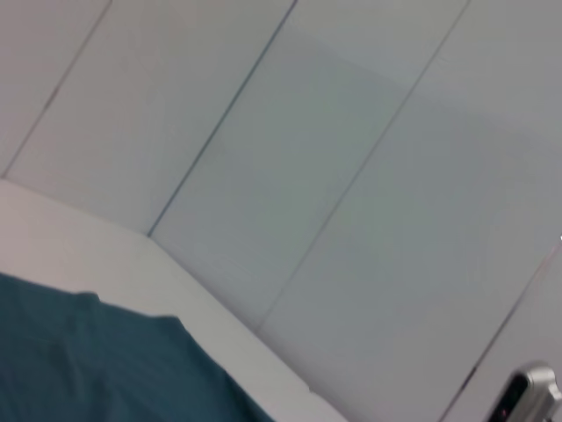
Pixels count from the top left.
### The bench located at <80, 247> vs the shirt located at <97, 370>: is the first one nearer the camera?
A. No B. Yes
A. No

### Answer this for the image: the surface at <497, 227> closer to the camera than the surface at <285, 171>?
A. No B. Yes
B. Yes

### Say which is nearer to the lens: the surface at <28, 291> or the surface at <248, 265>.
A. the surface at <248, 265> B. the surface at <28, 291>
B. the surface at <28, 291>

### Which of the two, the surface at <284, 62> or the surface at <447, 102>, is further from the camera?
A. the surface at <447, 102> B. the surface at <284, 62>
B. the surface at <284, 62>

### Please tell me the depth of the surface at <435, 381> as seen from the camera.
A. 90 cm B. 61 cm C. 193 cm D. 131 cm
A. 90 cm

### What is the direct line distance between the bench located at <80, 247> and the surface at <28, 291>?
A. 28 cm B. 56 cm
A. 28 cm

